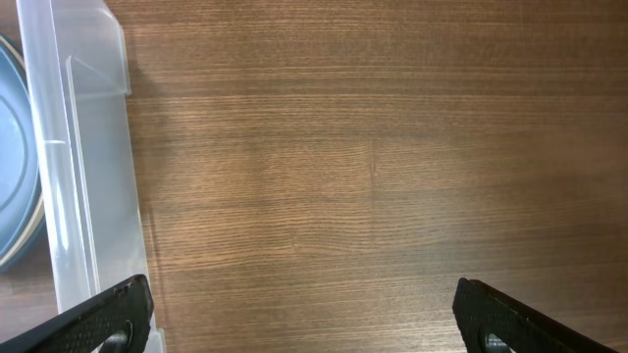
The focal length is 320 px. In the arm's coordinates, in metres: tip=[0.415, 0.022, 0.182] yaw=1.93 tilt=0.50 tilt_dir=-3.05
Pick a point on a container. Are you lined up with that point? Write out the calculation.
Container: pixel (73, 35)
Going straight down, the gripper lands at: (280, 224)
Gap right in the image ≈ -0.115 m
Gap up in the image ≈ 0.111 m
Image right, in the arm's axes = (cos(yaw), sin(yaw)) = (cos(1.93), sin(1.93)) = (-0.352, 0.936)
Image up, in the arm's axes = (-sin(yaw), cos(yaw)) = (-0.936, -0.352)
Move = gap right × image right + gap up × image up = -0.115 × (-0.352, 0.936) + 0.111 × (-0.936, -0.352) = (-0.063, -0.147) m
New position = tip + move = (0.415, 0.022) + (-0.063, -0.147) = (0.352, -0.125) m
Distance to move = √((-0.063)² + (-0.147)²) = 0.160 m
Lined up (within 0.02 m)? 0.160 ≥ 0.02, so no
